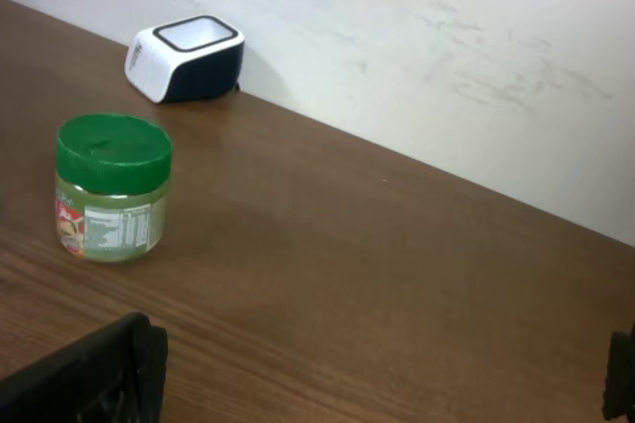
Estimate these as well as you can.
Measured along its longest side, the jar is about 10.0cm.
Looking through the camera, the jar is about 26.7cm away.
